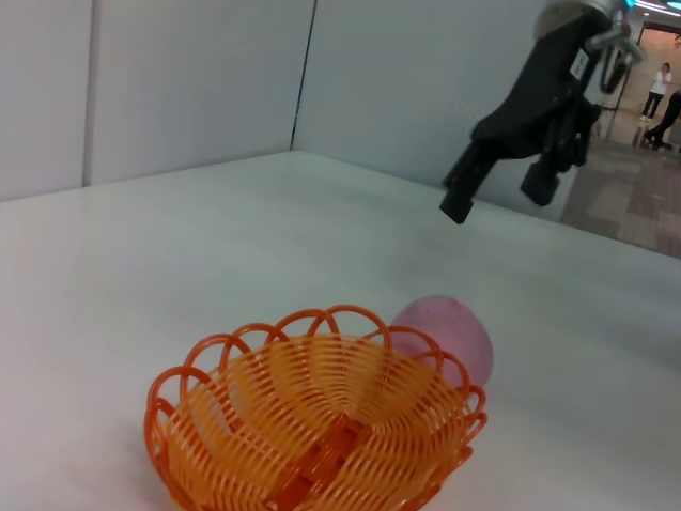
- depth of point [329, 276]
[inches] Digits only.
= 20.7
- I'd like to know how much farther point [490, 76] is than point [157, 144] from where the camera is. [inches] Digits only.
= 5.4
- Compute the depth of point [396, 278] in camera coordinates. [inches] Digits only.
= 21.5
- How far from the camera would you say point [96, 426] is? [inches] Digits only.
= 12.1
